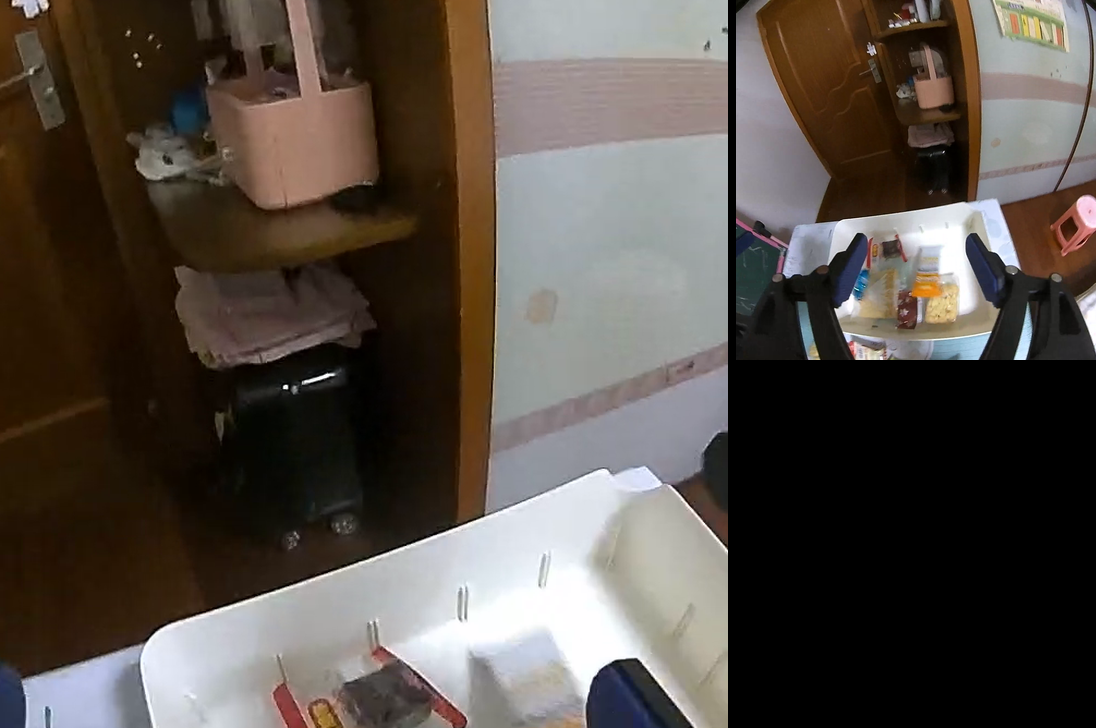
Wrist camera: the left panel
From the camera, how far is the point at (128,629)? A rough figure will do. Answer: Estimated at 45 in.
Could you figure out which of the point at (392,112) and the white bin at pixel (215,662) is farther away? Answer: It's the point at (392,112).
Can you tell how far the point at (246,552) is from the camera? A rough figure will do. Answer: Around 51 in.
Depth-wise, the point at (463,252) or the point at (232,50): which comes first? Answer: The point at (463,252) is nearer the lens.
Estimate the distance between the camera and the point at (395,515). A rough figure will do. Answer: Maybe 52 in.
